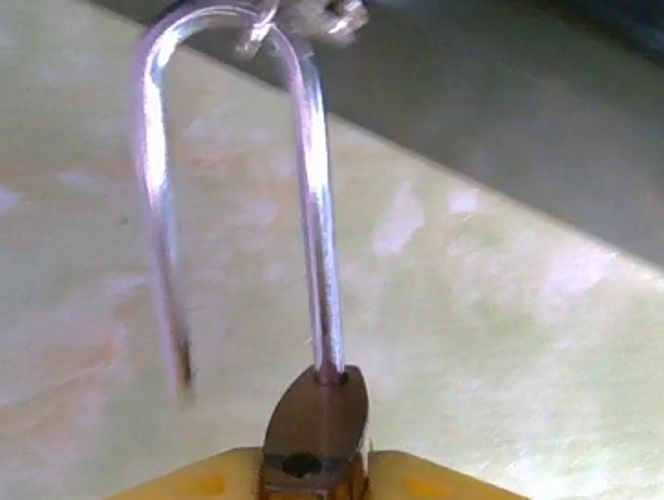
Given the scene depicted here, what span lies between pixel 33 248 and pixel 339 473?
8.7 centimetres

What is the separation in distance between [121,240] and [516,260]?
8.0 centimetres

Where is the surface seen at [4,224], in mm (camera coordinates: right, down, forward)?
(-63, -5, 136)

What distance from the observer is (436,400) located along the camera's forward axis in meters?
0.147

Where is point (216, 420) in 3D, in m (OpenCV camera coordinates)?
(-0.023, 0.033, 0.141)

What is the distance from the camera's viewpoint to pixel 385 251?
146mm

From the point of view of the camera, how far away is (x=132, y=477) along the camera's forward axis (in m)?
0.139

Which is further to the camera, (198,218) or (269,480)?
(198,218)

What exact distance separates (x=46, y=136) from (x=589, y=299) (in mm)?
115

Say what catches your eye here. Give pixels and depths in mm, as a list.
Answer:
- padlock (313, 447): 79 mm

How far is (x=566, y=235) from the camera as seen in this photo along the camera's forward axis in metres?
0.151

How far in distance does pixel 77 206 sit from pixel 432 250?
0.233 ft

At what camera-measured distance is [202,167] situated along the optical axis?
14.1 centimetres

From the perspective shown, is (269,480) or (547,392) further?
(547,392)

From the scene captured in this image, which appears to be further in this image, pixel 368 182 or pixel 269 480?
pixel 368 182

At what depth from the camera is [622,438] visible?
0.153 meters

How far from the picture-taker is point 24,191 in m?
0.136

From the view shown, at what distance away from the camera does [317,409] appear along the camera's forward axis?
0.085 m
